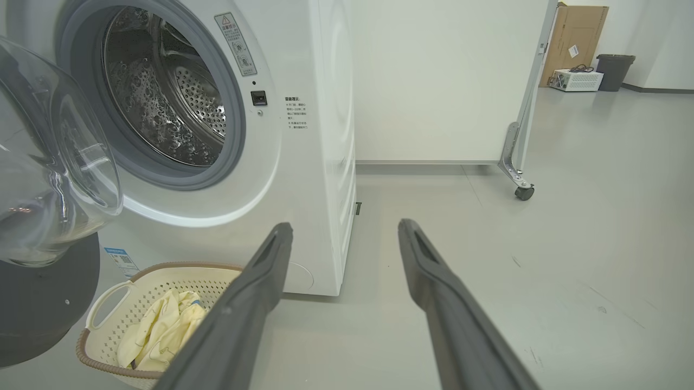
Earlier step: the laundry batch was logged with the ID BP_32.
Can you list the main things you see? Washing machine, laundry basket, cloth, wheeled board, bin
What's the z-distance of the basket @ (x=108, y=303) from the camera? Answer in centimetres. Just the number. 48.2
If I'm looking through this camera, how far away is the castor @ (x=524, y=192)? Answer in centimetres. Just the number. 91.5
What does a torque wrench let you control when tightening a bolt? The amount of torque applied
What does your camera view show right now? Your gripper is in front of an open white front-loading washing machine, with a basket of yellowish cloth below it and a wheeled white board on a grey floor beyond.
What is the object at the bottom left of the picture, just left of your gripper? It is a cream basket with a brown rim and yellowish cloth inside.
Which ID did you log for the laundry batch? BP_32
what is distance of the dark bin @ (x=615, y=70) to the camera
Answer in centimetres. Just the number. 224.2
